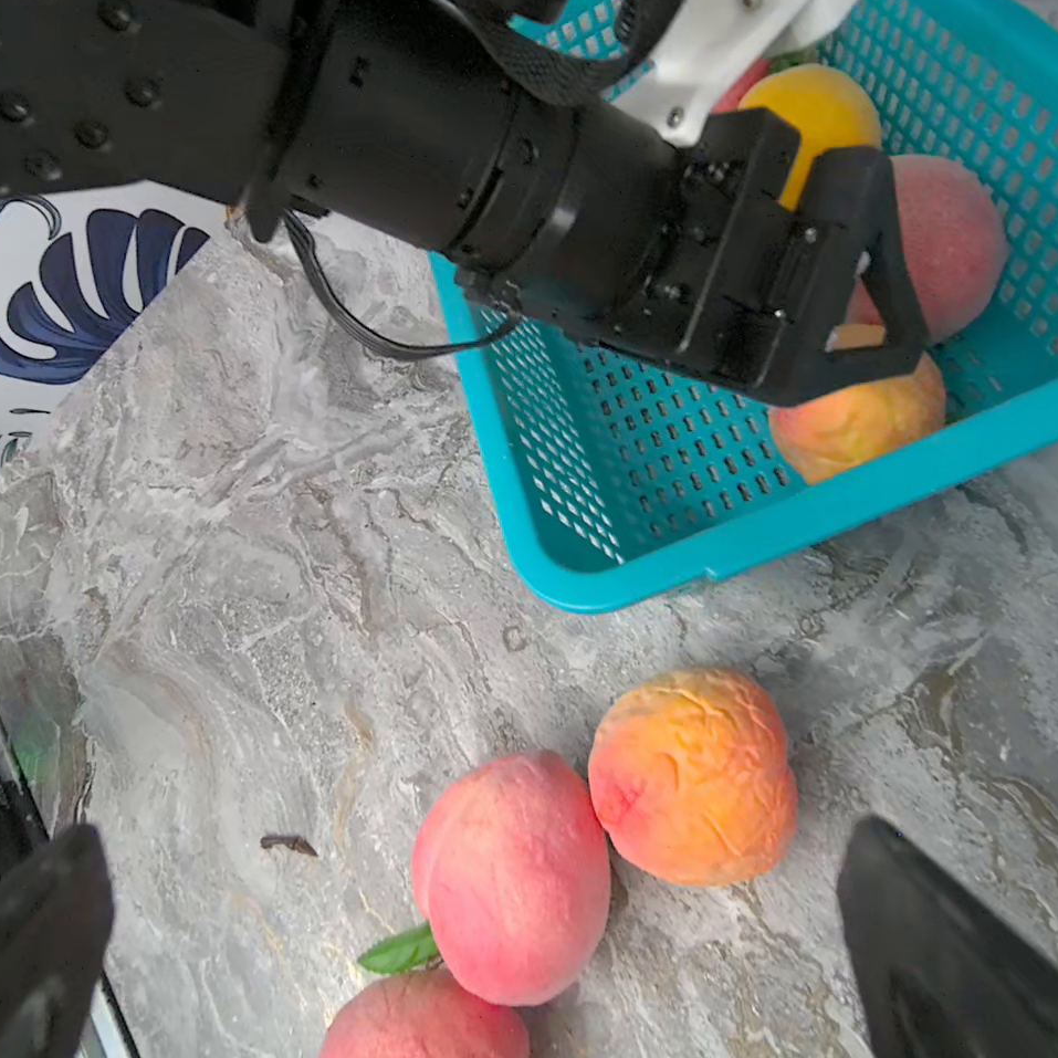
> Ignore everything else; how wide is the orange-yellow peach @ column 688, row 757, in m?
About 0.067 meters
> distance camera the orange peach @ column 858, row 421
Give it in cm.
About 28.1 centimeters
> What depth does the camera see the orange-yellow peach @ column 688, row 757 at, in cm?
About 25.0 centimeters
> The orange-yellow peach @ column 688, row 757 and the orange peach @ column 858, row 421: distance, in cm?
About 13.3 centimeters
